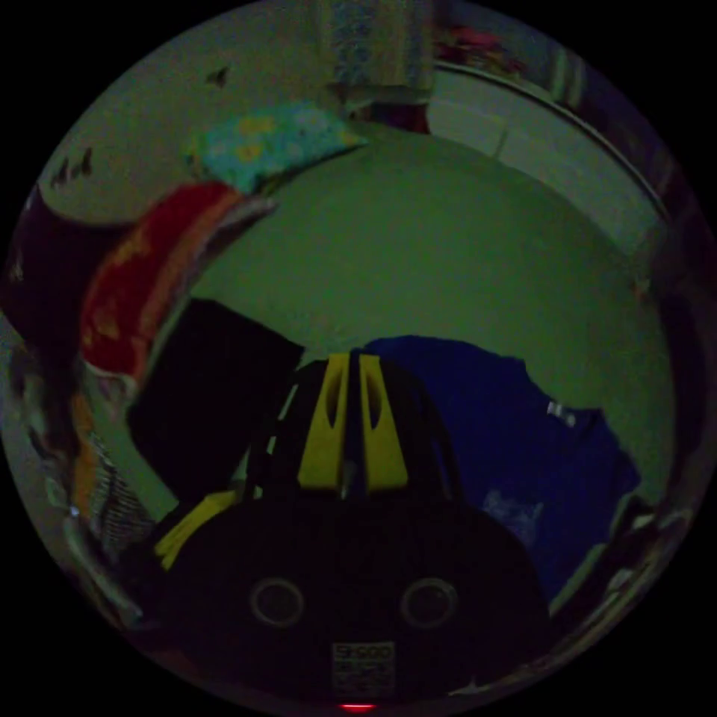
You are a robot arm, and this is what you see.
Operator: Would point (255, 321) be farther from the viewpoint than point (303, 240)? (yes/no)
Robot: no
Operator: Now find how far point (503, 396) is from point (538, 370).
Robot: 3.4 in
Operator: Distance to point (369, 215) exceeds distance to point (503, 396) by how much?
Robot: 4.9 in
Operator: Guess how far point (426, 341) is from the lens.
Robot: 10.6 in
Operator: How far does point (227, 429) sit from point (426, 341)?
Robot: 11.3 in
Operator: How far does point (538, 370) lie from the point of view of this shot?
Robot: 9.5 in
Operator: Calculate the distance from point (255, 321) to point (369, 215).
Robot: 11.7 in
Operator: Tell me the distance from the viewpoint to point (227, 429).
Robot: 9.1 in
